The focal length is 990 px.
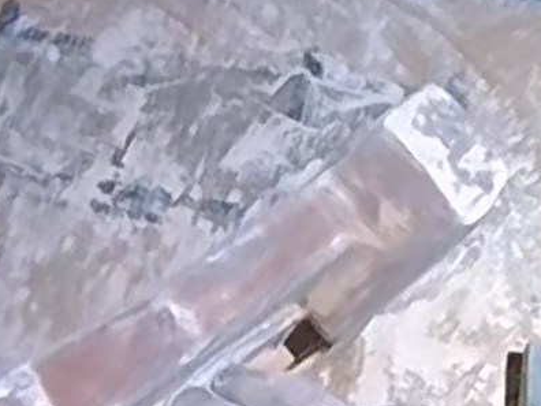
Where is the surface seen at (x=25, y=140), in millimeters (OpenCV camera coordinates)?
(-181, -46, 735)

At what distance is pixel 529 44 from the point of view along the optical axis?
2.397ft

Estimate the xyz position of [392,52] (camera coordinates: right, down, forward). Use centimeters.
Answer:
(9.0, -11.0, 73.4)

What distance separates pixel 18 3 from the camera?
30.09 inches

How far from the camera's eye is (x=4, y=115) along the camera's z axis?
741 millimetres

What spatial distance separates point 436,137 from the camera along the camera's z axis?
0.987 ft

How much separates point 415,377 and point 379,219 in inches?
14.75

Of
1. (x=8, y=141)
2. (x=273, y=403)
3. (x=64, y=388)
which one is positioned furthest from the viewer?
(x=8, y=141)

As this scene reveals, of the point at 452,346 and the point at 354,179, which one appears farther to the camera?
the point at 452,346

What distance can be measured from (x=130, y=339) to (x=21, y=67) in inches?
20.68

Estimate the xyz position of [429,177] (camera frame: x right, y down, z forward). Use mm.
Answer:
(47, -8, 295)

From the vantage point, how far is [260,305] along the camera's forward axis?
0.947 feet

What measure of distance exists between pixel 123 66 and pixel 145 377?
0.515 m

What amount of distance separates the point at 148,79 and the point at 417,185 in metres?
0.477

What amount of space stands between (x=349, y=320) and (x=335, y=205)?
0.038m

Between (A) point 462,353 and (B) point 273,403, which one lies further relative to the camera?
(A) point 462,353

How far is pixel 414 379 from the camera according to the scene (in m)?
0.657

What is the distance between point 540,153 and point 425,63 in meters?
0.106

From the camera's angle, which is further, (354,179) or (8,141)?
(8,141)

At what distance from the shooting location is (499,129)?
71.6cm

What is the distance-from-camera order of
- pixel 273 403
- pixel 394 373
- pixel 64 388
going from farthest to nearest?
pixel 394 373 → pixel 273 403 → pixel 64 388

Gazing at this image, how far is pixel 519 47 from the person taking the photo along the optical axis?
73.1 cm

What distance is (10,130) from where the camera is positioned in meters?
0.737
